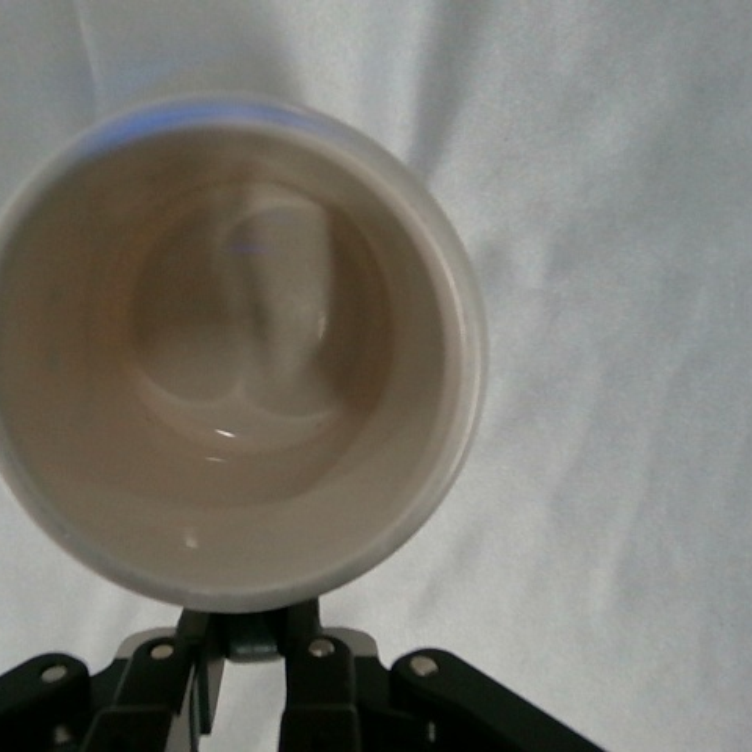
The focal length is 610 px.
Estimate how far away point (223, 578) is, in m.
0.12
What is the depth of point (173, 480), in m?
0.15
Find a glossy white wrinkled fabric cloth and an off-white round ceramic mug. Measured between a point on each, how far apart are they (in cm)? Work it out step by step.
Glossy white wrinkled fabric cloth: at (600, 144), depth ≈ 20.2 cm
Off-white round ceramic mug: at (224, 361), depth ≈ 18.5 cm
Offset in the image plane ≈ 14.4 cm
Depth offset = 20.2 - 18.5 = 1.7 cm
Total distance = √(offset in the image plane² + depth offset²) = √(14.4² + 1.7²) = 14.5 cm
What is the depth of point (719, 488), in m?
0.23
